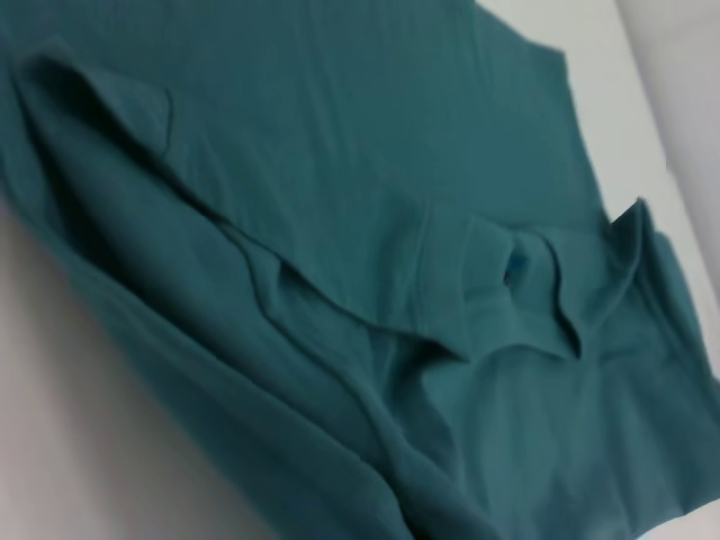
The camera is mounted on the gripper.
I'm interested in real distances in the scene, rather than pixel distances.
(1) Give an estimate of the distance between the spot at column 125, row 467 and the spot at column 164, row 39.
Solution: 161 millimeters
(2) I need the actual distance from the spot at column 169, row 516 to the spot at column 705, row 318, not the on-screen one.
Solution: 698 millimeters
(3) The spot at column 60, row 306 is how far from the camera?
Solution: 200 millimeters
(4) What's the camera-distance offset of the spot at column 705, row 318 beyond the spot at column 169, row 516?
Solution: 545 millimeters
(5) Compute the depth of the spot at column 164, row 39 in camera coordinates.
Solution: 266 millimeters
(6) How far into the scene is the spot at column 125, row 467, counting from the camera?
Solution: 199 millimeters
